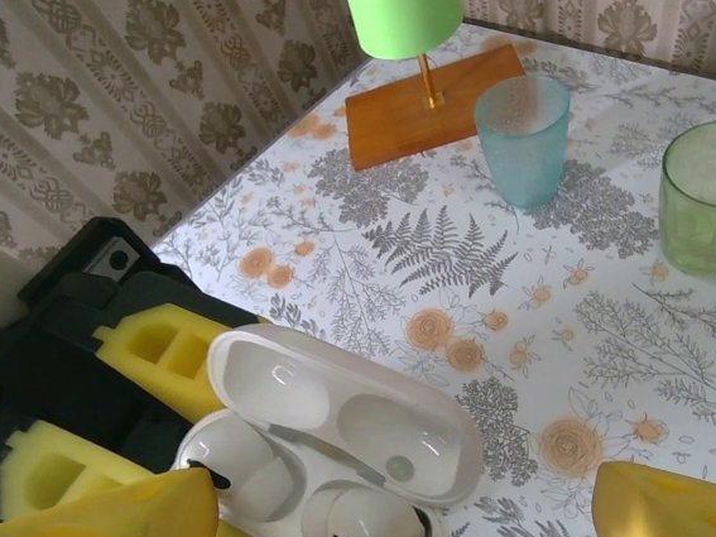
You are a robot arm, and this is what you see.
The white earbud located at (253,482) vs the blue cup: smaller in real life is the white earbud.
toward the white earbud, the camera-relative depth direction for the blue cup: closer
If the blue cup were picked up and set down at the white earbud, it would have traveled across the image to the left.
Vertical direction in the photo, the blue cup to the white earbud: down.
